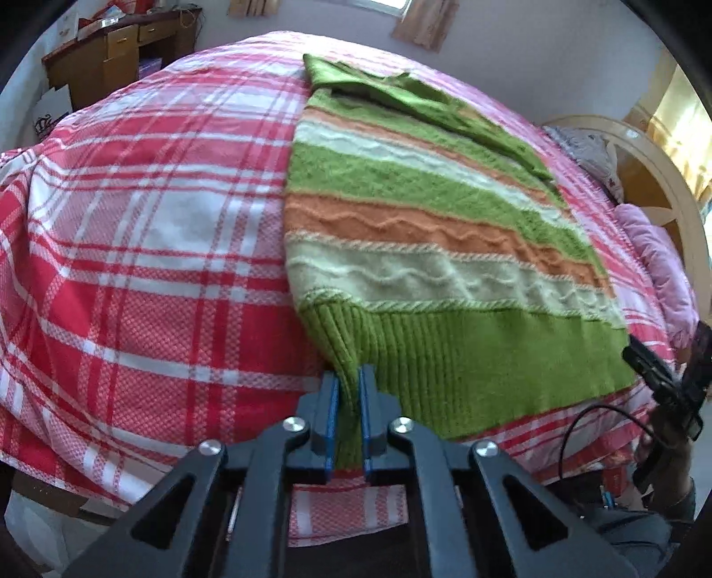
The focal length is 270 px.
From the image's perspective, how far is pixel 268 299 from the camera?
127mm

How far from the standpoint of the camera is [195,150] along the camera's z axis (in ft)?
0.486

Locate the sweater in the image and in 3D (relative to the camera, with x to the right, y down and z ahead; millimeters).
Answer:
(427, 249), at (48, -32, 155)

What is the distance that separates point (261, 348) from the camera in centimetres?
11.9

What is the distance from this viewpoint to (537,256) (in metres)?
0.191

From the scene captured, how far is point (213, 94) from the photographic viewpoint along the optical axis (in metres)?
0.191

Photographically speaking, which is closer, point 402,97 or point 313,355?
point 313,355

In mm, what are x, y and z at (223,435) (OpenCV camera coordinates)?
(-56, 60, 104)

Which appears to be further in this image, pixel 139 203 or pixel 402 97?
pixel 402 97

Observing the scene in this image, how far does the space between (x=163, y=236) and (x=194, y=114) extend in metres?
0.140

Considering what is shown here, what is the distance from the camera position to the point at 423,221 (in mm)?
164

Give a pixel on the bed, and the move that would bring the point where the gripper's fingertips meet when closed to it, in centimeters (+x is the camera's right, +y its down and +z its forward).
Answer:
(147,249), offset (-10.8, -6.4, -1.4)

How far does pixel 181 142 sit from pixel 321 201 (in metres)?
0.124

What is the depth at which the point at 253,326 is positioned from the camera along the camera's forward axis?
12.1 cm

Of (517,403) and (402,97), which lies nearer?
(517,403)

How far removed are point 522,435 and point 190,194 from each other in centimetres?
25.7

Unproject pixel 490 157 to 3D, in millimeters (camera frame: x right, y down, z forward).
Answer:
(184, -187, 278)

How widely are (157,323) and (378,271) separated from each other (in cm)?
11.5

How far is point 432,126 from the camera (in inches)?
10.58
